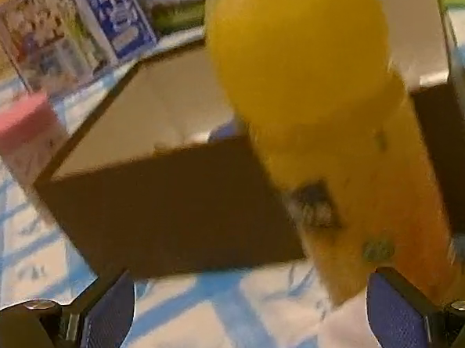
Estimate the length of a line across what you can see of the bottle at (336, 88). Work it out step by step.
True span ≈ 7.8 cm
Opposite edges: (241, 119), (393, 71)
Apparent span = sqrt((393 - 241)^2 + (119 - 71)^2) = 159 px
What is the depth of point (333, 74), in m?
0.26
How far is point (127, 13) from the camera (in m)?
1.12
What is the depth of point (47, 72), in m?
1.08
